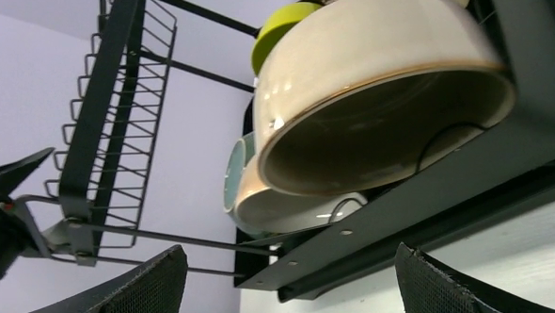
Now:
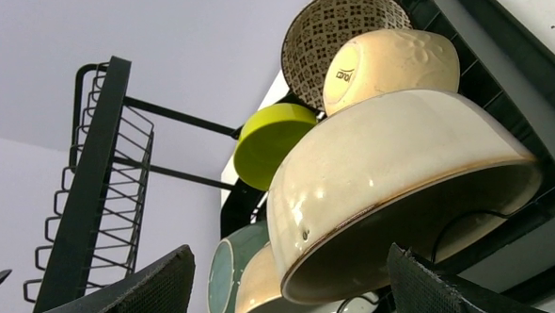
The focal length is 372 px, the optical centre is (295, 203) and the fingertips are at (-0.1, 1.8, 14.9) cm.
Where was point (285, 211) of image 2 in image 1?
[261, 103]
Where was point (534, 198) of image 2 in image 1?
[510, 112]
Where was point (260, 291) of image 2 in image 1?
[256, 183]
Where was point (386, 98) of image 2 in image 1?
out of view
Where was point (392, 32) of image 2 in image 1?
out of view
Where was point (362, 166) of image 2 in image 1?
[324, 61]
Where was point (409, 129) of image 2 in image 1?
[374, 28]
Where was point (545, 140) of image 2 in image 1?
[512, 47]
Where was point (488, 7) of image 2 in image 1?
out of view
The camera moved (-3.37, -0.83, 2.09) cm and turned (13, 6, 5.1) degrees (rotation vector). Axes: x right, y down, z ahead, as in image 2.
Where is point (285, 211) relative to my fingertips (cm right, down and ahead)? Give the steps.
Match in image 1: (261, 103)
Lens distortion: small
Without the rotation = (261, 103) rotated by (-13, -6, -5.1) degrees = (218, 194)
Shift in x = 218 - 285 = -67 px
Pixels from centre = 218 - 295 = -77 px
Depth = (focal length * move right - pixels from centre * move ahead) / shift = (372 * (-3.37) - (-77) * 2.09) / (-67) = (-1253.64 - (-160.93)) / (-67) = -1092.71 / (-67) = 16.3 cm
Right of the camera = (x - centre x) * depth / focal length = (285 - 295) * 16.3 / 372 = -0.4 cm
Down from the camera = (y - centre y) * depth / focal length = (211 - 203) * 16.3 / 372 = 0.4 cm
Offset = (right, down, depth) - fingertips = (-0.4, 0.4, 16.3) - (-0.1, 1.8, 14.9) = (-0.3, -1.4, 1.4) cm
Between the fingers? no
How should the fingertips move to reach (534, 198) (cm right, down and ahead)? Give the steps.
Match in image 1: (510, 112)
Lens distortion: small
Without the rotation = (510, 112) rotated by (-13, -6, -5.1) degrees = (450, 185)
Shift in x = 450 - 534 = -84 px
Pixels from centre = 450 - 295 = 155 px
Depth = (focal length * move right - pixels from centre * move ahead) / shift = (372 * (-3.37) - 155 * 2.09) / (-84) = (-1253.64 - 323.95) / (-84) = -1577.59 / (-84) = 18.8 cm
Right of the camera ≈ 12.3 cm
Down from the camera ≈ -0.3 cm
Offset = (right, down, depth) - fingertips = (12.3, -0.3, 18.8) - (-0.1, 1.8, 14.9) = (12.4, -2.1, 3.9) cm
Between the fingers? no
